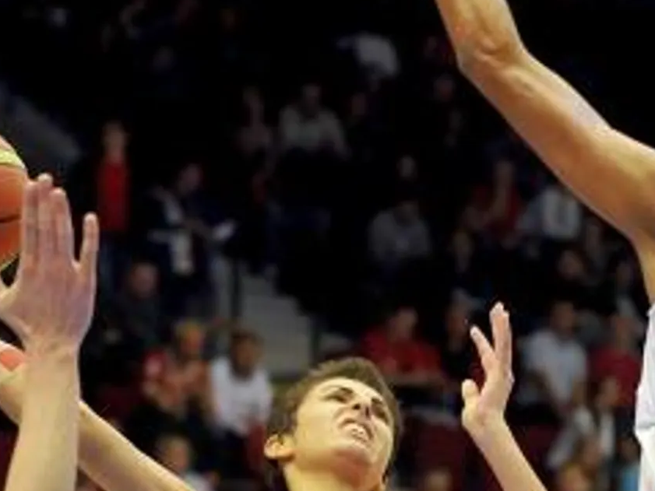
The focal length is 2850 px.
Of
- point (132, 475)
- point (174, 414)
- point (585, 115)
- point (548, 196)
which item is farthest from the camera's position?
point (548, 196)

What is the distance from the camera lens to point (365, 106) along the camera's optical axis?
1955cm

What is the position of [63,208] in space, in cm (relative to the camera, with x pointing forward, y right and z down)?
(330, -31, -4)

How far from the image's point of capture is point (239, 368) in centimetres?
1485

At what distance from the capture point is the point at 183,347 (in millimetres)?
14844

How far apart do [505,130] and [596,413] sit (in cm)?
479

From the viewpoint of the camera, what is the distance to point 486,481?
1618 centimetres

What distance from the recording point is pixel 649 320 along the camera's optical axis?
4356 mm

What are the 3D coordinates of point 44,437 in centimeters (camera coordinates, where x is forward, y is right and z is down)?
(328, -33, 22)

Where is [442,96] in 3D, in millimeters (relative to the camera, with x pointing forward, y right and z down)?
(20293, 820, -1059)

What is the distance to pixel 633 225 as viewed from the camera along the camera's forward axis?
4282 mm

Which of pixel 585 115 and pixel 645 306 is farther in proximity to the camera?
pixel 645 306

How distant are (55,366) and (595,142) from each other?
1.22 metres

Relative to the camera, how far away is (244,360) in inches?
584

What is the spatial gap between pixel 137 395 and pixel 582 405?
3037 millimetres

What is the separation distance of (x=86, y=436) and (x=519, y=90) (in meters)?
1.12

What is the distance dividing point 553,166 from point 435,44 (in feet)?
54.8

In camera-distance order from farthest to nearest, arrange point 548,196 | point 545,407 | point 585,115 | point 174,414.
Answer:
point 548,196
point 545,407
point 174,414
point 585,115

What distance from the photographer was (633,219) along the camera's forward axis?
427cm

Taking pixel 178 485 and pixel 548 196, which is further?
pixel 548 196

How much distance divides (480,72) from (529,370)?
12.8m

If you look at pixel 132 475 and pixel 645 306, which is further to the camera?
pixel 645 306

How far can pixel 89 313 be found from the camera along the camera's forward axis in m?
3.34
